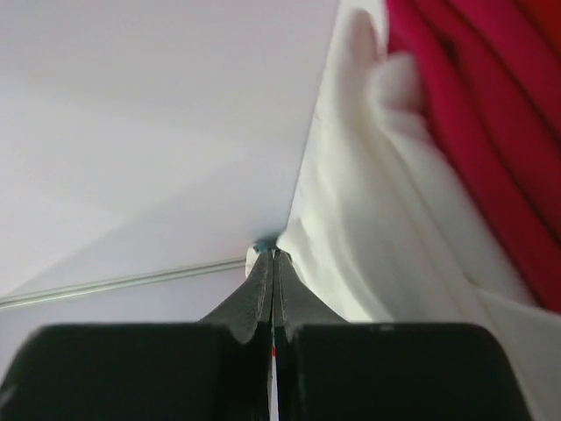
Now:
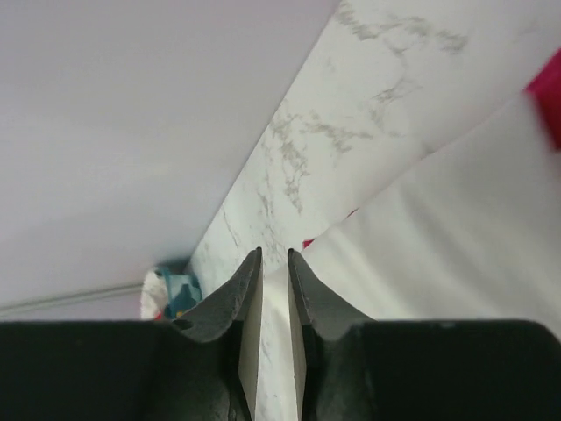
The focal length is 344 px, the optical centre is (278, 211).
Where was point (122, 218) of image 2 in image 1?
[212, 198]
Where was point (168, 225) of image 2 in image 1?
[255, 203]
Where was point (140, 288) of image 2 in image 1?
[244, 263]
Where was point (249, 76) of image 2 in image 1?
[284, 50]
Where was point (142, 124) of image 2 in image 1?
[203, 111]
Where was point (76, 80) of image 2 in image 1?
[142, 82]
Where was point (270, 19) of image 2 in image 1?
out of view
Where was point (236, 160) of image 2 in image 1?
[298, 134]
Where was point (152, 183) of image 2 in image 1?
[228, 164]
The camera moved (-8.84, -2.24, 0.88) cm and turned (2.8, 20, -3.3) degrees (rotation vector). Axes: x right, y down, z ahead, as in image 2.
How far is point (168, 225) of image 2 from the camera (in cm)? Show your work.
Same point in image 1: (255, 203)
Lens distortion: small
With the camera's turn undone = (255, 203) rotated by (-2.8, -20, 3.3) degrees = (126, 215)
Parallax in x = 126 - 168 = -42 px
Pixels from centre = 126 - 278 = -152 px
Depth = (focal length × move right - pixels from centre × move ahead) / parallax = (344 × (-8.84) - (-152) × 0.88) / (-42) = (-3040.96 - (-133.76)) / (-42) = -2907.2 / (-42) = 69.2 cm
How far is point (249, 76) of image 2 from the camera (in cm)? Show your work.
Same point in image 1: (284, 50)
Lens distortion: small
With the camera's turn undone = (284, 50) rotated by (-2.8, -20, 3.3) degrees = (170, 60)
Parallax in x = 170 - 249 = -79 px
Pixels from centre = 170 - 278 = -108 px
Depth = (focal length × move right - pixels from centre × move ahead) / parallax = (344 × (-8.84) - (-108) × 0.88) / (-79) = (-3040.96 - (-95.04)) / (-79) = -2945.92 / (-79) = 37.3 cm
